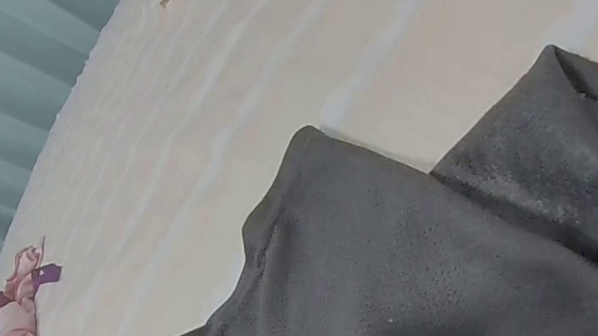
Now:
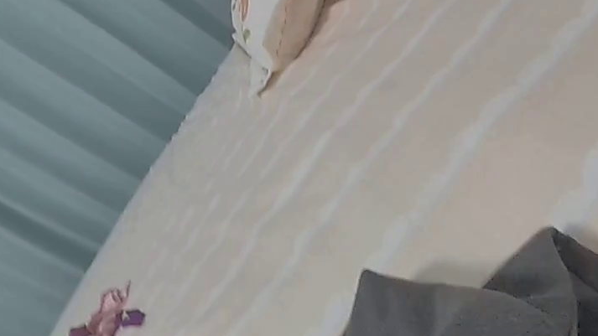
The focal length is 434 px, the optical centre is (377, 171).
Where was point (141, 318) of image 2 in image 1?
[58, 272]
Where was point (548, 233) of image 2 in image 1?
[551, 53]
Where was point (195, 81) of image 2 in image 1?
[99, 17]
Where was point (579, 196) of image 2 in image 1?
[575, 18]
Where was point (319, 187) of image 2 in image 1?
[238, 78]
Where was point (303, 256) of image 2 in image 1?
[224, 158]
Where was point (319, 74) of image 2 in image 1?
out of view
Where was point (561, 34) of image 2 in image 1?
out of view
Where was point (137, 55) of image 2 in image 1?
out of view
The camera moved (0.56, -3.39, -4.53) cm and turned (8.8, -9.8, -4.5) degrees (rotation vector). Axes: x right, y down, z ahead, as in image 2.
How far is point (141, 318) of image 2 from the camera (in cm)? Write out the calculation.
Match in image 1: (58, 272)
Lens distortion: too large to triangulate
Estimated depth ≈ 51.2 cm
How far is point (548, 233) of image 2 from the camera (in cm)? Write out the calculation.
Match in image 1: (551, 53)
Lens distortion: too large to triangulate
Estimated depth ≈ 14.9 cm
